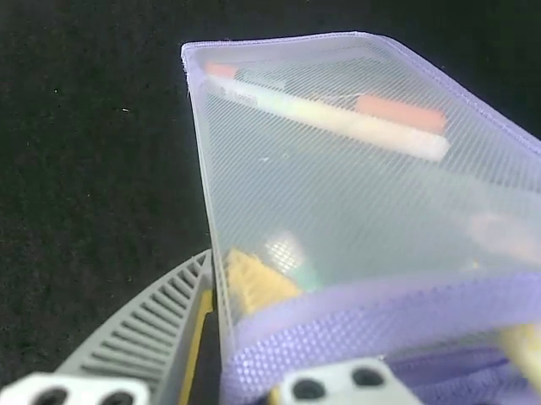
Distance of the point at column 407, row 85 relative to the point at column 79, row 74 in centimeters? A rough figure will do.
21
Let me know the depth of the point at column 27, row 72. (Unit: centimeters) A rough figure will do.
23
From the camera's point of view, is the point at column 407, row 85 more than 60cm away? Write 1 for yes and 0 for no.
0
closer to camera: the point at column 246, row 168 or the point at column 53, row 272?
point at column 246, row 168
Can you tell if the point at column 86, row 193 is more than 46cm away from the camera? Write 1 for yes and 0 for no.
0
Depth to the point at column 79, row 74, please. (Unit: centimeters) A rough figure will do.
24
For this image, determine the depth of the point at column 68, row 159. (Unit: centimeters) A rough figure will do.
24
